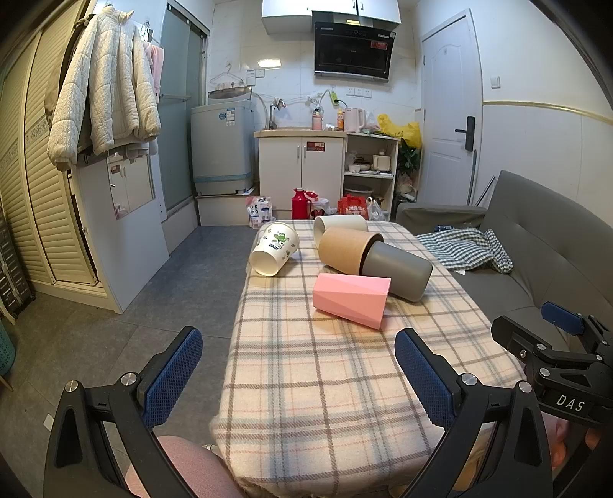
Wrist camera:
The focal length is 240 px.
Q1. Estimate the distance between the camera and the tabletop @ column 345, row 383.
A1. approx. 22.7 centimetres

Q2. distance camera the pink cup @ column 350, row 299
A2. approx. 28.5 centimetres

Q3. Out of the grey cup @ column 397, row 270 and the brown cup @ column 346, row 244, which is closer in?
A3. the grey cup

